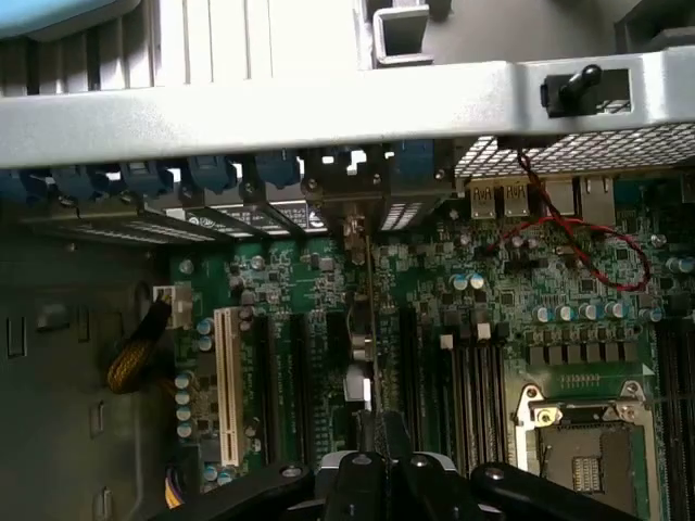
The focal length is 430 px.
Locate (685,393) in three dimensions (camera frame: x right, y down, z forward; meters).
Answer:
(0.190, 0.072, 0.236)

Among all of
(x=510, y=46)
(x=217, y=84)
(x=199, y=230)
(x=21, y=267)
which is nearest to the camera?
(x=217, y=84)

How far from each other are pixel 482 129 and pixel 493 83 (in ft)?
0.036

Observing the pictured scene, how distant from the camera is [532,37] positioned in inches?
10.30

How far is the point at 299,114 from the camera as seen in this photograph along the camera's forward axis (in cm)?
9.7

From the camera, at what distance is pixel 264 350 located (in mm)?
242

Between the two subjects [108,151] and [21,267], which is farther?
[21,267]

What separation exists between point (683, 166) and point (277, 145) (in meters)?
0.217

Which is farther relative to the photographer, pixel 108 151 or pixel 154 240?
pixel 154 240

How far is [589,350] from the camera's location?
0.234 metres

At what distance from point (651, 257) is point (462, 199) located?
4.49 inches

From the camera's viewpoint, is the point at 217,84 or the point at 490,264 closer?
the point at 217,84

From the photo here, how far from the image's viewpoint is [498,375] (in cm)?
24.0

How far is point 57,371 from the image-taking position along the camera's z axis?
0.166m

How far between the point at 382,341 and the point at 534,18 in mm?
219

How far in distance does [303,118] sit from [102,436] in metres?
0.177

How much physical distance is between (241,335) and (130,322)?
2.31 inches

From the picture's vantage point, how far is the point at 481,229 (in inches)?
9.61

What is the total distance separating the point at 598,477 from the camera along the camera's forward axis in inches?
9.35

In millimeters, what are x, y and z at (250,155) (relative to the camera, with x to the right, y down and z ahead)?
(-31, -35, 135)

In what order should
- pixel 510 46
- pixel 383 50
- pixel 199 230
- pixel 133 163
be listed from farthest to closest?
pixel 510 46
pixel 383 50
pixel 199 230
pixel 133 163

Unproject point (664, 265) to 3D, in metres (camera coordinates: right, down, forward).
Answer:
(0.181, 0.000, 0.241)

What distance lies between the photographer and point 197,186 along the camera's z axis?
0.140m
